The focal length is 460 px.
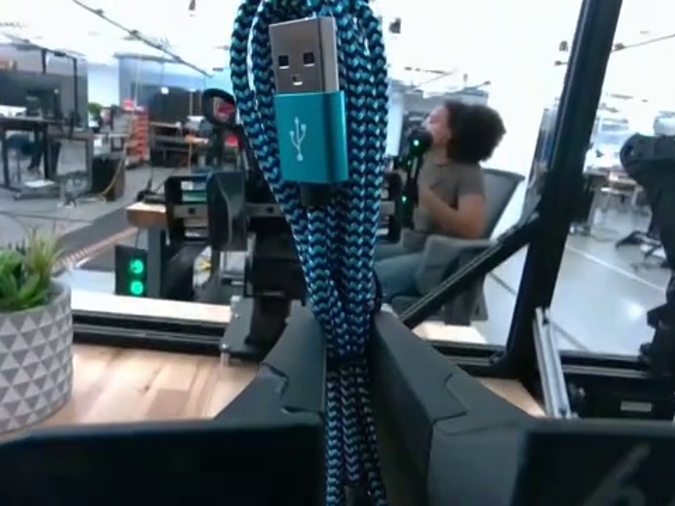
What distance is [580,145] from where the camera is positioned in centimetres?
59.4

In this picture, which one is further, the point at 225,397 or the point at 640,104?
the point at 640,104

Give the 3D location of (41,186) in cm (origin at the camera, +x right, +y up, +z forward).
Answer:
(-311.5, 70.3, 462.0)

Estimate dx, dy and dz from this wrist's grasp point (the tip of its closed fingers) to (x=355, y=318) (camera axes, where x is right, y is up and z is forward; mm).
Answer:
(-1, 6, -14)

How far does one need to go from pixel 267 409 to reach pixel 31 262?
1.634ft

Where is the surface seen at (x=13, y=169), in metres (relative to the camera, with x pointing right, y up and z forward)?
(-3.484, 0.899, 4.698)

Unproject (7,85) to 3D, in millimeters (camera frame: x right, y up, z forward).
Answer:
(-3416, 1741, 4524)

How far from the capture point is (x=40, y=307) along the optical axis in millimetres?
432

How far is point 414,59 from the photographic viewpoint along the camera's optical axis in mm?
4548

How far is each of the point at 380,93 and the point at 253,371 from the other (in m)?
0.56

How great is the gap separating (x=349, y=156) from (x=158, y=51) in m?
5.34

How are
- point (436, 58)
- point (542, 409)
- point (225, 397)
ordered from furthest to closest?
1. point (436, 58)
2. point (542, 409)
3. point (225, 397)

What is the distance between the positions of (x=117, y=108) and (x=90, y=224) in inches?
55.61

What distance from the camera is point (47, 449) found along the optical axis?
0.110ft

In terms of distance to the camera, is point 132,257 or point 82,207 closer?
point 132,257

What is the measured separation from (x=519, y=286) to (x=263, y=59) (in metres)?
0.63

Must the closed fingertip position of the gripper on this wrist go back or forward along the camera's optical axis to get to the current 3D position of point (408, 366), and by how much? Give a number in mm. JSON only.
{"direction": "back", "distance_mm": 32}

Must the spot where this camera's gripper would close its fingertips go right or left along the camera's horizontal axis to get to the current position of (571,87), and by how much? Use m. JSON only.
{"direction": "right", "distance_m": 0.288}

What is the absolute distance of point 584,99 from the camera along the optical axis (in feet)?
1.90

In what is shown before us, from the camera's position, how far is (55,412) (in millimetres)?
469

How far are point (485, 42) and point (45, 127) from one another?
4.57 m

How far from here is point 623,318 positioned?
10.394 ft

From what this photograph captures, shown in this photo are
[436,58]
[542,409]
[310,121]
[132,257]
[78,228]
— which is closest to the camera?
[310,121]

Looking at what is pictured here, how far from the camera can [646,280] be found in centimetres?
418.2

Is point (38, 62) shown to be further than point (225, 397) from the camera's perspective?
Yes

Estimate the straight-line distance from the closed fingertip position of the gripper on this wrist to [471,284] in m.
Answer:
0.56

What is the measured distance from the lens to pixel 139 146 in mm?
4816
